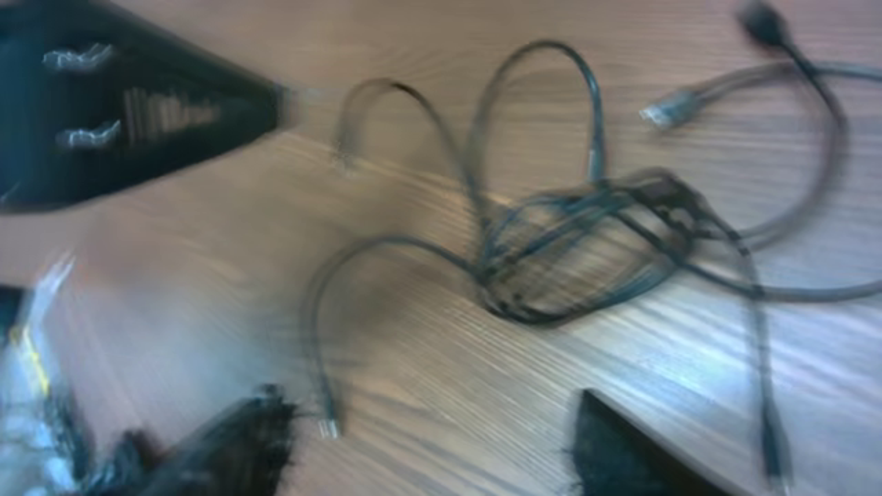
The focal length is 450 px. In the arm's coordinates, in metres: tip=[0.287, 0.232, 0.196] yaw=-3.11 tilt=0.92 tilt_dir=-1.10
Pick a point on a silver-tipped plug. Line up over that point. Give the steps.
Silver-tipped plug: pixel (671, 110)
Going straight down, the gripper lands at: (606, 417)
Gap right in the picture ≈ 0.065 m
Gap up in the picture ≈ 0.190 m
Picture right, in the arm's axes = (cos(yaw), sin(yaw)) = (cos(-3.11), sin(-3.11)) = (-1.000, -0.032)
Picture up, in the arm's axes = (-sin(yaw), cos(yaw)) = (0.032, -1.000)
Move = gap right × picture right + gap up × picture up = 0.065 × (-1.000, -0.032) + 0.190 × (0.032, -1.000) = (-0.059, -0.192) m
New position = tip + move = (0.287, 0.232) + (-0.059, -0.192) = (0.228, 0.040) m
Length of the move = √((-0.059)² + (-0.192)²) = 0.201 m
Lined up before the move (within 0.02 m)? 0.201 ≥ 0.02, so no
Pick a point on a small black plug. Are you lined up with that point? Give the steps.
Small black plug: pixel (761, 19)
Going straight down, the gripper lands at: (606, 417)
Gap right in the picture ≈ 0.125 m
Gap up in the picture ≈ 0.236 m
Picture right, in the arm's axes = (cos(yaw), sin(yaw)) = (cos(-3.11), sin(-3.11)) = (-1.000, -0.032)
Picture up, in the arm's axes = (-sin(yaw), cos(yaw)) = (0.032, -1.000)
Move = gap right × picture right + gap up × picture up = 0.125 × (-1.000, -0.032) + 0.236 × (0.032, -1.000) = (-0.117, -0.240) m
New position = tip + move = (0.287, 0.232) + (-0.117, -0.240) = (0.170, -0.008) m
Length of the move = √((-0.117)² + (-0.240)²) = 0.267 m
Lined up (within 0.02 m)? 0.267 ≥ 0.02, so no
